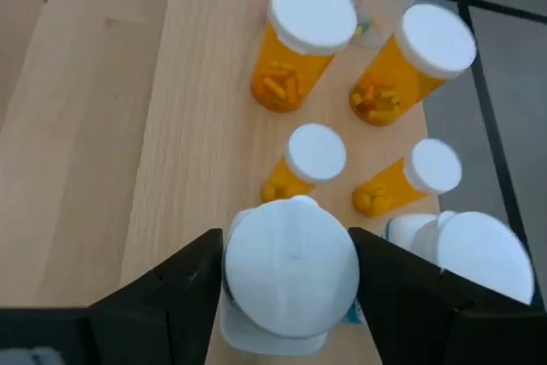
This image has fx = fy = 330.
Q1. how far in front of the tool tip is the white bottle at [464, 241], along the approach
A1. 0.007 metres

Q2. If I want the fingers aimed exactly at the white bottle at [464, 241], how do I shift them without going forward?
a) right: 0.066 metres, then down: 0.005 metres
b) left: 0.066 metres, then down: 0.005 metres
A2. a)

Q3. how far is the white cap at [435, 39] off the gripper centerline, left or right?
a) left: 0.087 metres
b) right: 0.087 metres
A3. b)

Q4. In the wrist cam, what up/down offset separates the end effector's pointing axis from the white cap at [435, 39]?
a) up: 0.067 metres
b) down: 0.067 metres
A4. a)

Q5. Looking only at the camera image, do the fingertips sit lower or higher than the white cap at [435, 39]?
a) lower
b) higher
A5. a)

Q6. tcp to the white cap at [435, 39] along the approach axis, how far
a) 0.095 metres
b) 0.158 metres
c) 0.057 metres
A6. a)

